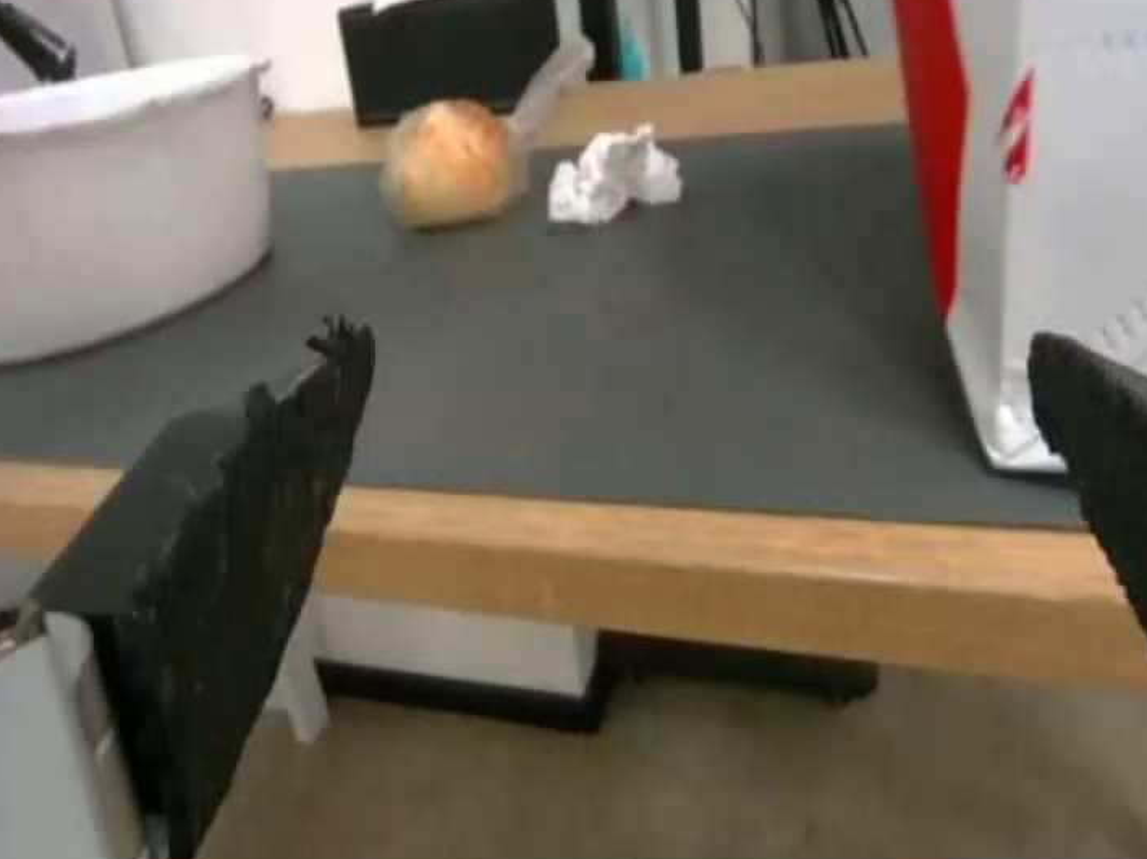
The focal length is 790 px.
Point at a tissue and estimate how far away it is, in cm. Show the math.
Position in the image: (623, 169)
Endpoints: (549, 195), (671, 157)
Apparent size = sqrt((671 - 549)**2 + (195 - 157)**2) = 128 px
True size ~ 8.2 cm
Depth = focal length * true size / apparent size = 790 * 8.2 / 128 = 50.6 cm
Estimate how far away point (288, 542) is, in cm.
9.8
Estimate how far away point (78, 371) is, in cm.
40.6
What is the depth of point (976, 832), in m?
1.075
